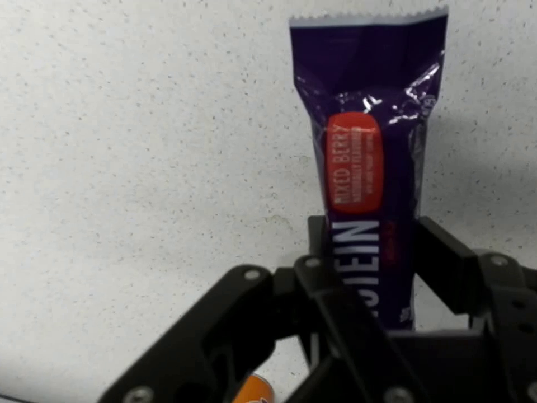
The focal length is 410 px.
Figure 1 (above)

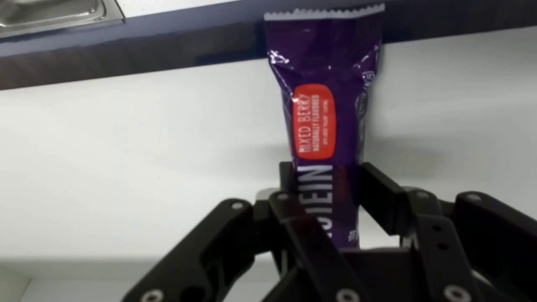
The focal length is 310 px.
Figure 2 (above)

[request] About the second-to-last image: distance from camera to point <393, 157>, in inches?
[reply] Approx. 5.4 in.
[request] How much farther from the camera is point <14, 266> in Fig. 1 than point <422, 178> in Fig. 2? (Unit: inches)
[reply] 9.0 in.
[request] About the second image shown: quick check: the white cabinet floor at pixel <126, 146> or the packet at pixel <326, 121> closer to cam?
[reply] The packet.
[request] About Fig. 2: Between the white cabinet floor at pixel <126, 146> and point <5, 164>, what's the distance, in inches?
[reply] Approx. 4.2 in.
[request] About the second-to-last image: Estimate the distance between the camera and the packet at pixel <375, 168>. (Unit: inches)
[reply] Approx. 5.5 in.
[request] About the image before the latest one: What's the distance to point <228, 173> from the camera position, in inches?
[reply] Approx. 13.5 in.
